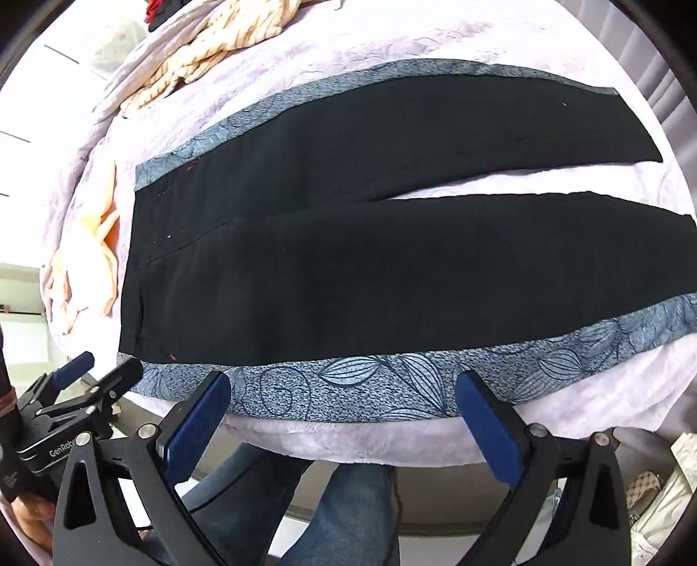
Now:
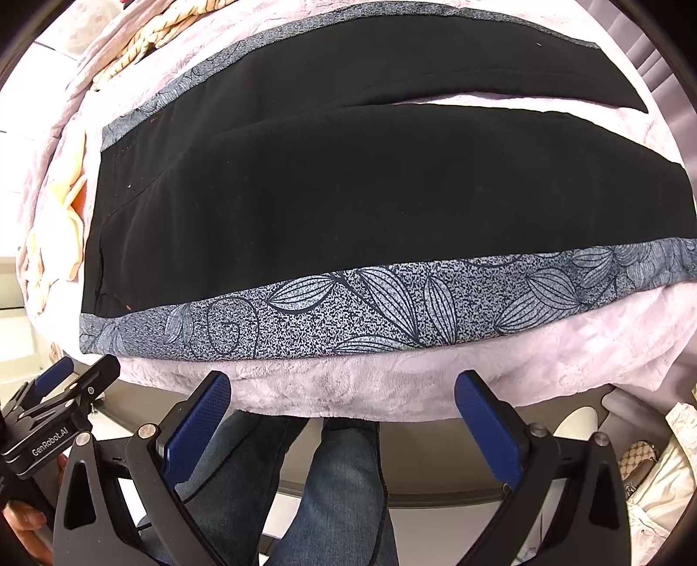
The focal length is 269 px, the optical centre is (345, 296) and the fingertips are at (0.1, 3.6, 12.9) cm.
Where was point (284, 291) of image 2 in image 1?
[334, 367]
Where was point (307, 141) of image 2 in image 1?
[356, 236]
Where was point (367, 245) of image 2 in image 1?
[405, 330]
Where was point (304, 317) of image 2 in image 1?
[352, 390]
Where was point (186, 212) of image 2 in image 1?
[237, 283]
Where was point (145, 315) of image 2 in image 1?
[193, 370]
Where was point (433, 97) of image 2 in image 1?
[467, 179]
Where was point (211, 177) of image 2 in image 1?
[263, 257]
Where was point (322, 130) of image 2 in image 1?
[369, 226]
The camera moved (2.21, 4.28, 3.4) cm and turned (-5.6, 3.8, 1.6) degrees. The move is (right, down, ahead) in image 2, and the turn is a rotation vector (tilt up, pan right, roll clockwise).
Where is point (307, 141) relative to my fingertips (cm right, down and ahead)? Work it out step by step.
In image 1: (356, 236)
Lens distortion: too large to triangulate
Estimated depth ≈ 17.0 cm
Right of the camera ≈ -2.8 cm
Down from the camera ≈ -11.2 cm
From the fingertips = (right, down, depth) - fingertips = (-2.8, -11.2, 17.0) - (0.1, 3.6, 12.9) = (-2.9, -14.8, 4.1) cm
If I closed now, would that point be between the fingertips? no
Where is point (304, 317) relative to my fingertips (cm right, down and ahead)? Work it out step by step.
In image 1: (352, 390)
Lens distortion: too large to triangulate
Estimated depth ≈ 18.7 cm
Right of the camera = (x - centre x) * depth / focal length = (304 - 345) * 18.7 / 269 = -2.9 cm
Down from the camera = (y - centre y) * depth / focal length = (317 - 296) * 18.7 / 269 = 1.5 cm
From the fingertips = (right, down, depth) - fingertips = (-2.9, 1.5, 18.7) - (0.1, 3.6, 12.9) = (-3.0, -2.1, 5.8) cm
If I closed now, would that point be between the fingertips? no
